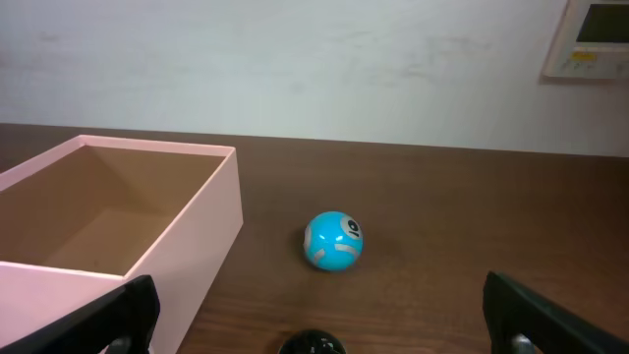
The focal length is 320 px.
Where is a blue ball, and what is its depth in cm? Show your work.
Position in the image: (332, 241)
Edges: (333, 211), (333, 270)
Size in pixels = 270 - 211 = 59 px
Actual size ≈ 5.6 cm
Distance = focal length * actual size / size in pixels = 320 * 5.6 / 59 = 30.4 cm
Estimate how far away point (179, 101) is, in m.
0.619
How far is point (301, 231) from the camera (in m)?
0.383
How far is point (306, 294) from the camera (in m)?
0.303
